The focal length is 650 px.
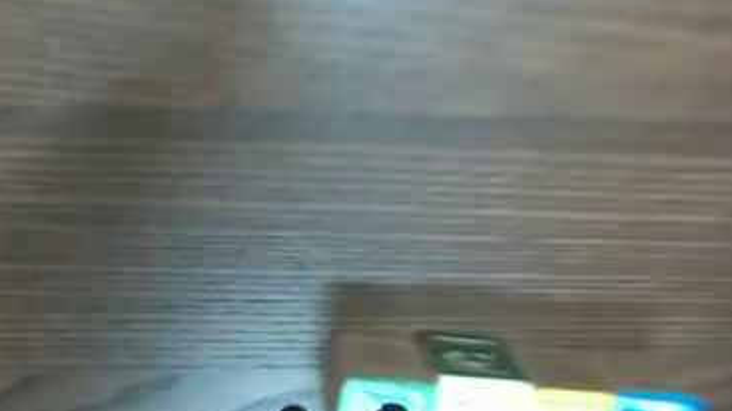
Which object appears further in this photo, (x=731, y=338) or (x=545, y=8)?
(x=731, y=338)

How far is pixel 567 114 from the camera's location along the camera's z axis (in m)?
0.218

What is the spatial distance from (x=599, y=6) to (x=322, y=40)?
0.089 meters

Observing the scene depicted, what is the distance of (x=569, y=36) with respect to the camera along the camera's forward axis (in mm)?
211

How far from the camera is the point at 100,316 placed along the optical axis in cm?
21.1

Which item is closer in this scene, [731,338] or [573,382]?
[573,382]

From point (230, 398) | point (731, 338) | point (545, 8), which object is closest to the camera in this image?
point (545, 8)

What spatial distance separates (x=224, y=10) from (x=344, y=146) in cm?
5.5

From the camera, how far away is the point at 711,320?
0.251 m

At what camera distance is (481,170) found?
21.9 cm

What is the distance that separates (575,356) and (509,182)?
7.2 centimetres

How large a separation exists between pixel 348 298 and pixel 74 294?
91 mm

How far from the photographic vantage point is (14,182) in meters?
0.195

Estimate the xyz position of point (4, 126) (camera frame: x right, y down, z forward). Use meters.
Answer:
(-0.109, -0.024, 0.190)

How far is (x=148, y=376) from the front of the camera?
0.722 ft

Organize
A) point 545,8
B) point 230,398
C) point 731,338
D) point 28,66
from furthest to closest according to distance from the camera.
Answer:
point 731,338 → point 230,398 → point 545,8 → point 28,66

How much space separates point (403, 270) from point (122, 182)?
97 mm

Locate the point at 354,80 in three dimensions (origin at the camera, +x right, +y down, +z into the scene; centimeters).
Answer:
(-0.4, -3.9, 20.3)

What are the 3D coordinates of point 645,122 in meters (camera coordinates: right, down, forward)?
(0.094, -0.028, 0.224)

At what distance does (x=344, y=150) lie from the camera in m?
0.209

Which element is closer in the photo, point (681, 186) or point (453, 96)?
point (453, 96)

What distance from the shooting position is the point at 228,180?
8.09 inches

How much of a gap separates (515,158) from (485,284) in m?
0.046
